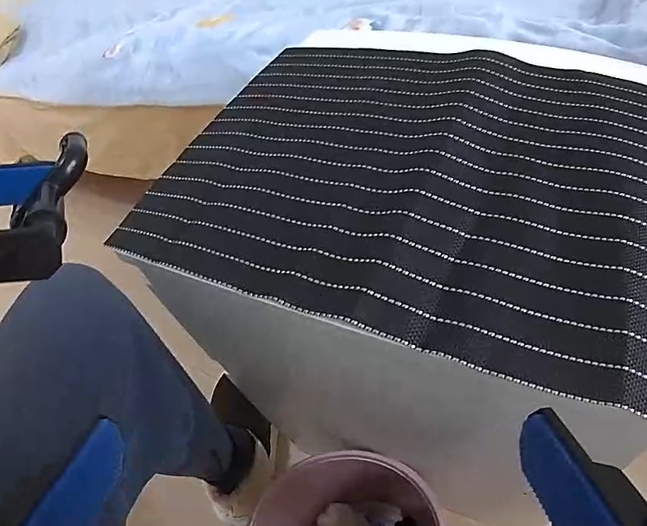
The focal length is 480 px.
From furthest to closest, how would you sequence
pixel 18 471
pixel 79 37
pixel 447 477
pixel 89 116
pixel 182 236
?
pixel 79 37 > pixel 89 116 > pixel 447 477 > pixel 182 236 > pixel 18 471

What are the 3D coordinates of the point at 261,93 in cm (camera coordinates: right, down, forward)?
(-6.0, -16.5, 44.5)

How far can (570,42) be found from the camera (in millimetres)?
436

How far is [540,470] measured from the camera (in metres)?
0.094

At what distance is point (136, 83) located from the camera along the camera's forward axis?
77.7cm

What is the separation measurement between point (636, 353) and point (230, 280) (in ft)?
0.787

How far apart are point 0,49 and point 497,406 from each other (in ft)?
5.274

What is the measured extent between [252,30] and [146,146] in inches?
13.55

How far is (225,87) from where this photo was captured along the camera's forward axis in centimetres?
68.6

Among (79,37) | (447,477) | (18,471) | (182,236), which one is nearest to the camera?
(18,471)

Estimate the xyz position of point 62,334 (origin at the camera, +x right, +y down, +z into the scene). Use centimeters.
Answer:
(-18.1, 4.8, 29.5)

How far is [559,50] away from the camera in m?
0.392

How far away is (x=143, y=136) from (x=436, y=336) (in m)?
0.810

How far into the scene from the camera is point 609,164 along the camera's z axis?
284 mm

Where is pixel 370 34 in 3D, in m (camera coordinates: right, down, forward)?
(0.051, -0.250, 0.483)

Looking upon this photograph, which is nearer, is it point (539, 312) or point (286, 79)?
point (539, 312)

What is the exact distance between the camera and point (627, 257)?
9.32 inches

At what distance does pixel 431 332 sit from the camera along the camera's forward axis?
0.800 feet

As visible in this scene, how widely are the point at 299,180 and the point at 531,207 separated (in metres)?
0.162

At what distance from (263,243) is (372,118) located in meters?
0.143

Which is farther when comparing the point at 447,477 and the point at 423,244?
the point at 447,477

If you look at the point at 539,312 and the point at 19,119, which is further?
the point at 19,119

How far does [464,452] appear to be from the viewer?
0.351m
